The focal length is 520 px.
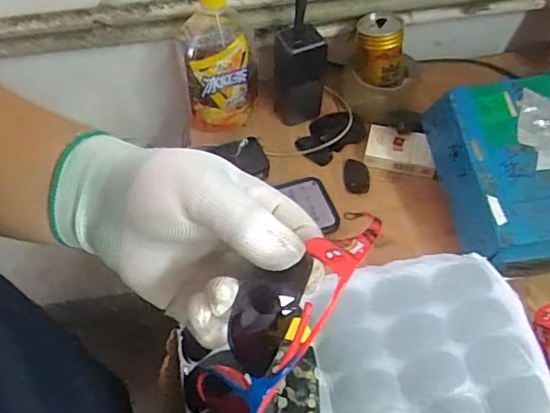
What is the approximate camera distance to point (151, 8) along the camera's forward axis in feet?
2.08

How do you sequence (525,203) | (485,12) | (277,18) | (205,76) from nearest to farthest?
(525,203) < (205,76) < (277,18) < (485,12)

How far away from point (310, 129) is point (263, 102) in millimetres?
81

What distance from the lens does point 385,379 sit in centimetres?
43.0

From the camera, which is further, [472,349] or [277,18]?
[277,18]

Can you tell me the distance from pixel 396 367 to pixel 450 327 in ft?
0.20

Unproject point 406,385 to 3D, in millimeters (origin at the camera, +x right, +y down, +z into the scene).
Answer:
(104, 142, 429)

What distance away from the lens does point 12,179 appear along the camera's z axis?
0.29 m

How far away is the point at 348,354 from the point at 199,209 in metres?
0.25

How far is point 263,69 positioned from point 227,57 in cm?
7.4

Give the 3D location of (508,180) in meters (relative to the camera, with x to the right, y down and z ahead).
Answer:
(0.237, -0.027, 0.548)

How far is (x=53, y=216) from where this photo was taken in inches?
11.26

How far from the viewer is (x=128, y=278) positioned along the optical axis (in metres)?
0.28

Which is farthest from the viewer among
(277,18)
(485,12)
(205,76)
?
(485,12)

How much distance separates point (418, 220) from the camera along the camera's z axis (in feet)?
2.11

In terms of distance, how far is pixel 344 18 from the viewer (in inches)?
28.00

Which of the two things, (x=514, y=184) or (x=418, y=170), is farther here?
(x=418, y=170)

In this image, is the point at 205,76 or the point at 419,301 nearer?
the point at 419,301

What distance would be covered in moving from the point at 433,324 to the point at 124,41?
0.48m

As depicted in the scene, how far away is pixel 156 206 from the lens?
0.809ft

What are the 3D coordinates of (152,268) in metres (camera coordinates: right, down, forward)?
(-0.063, 0.032, 0.268)

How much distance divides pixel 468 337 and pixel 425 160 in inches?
11.05

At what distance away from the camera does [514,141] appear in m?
0.56
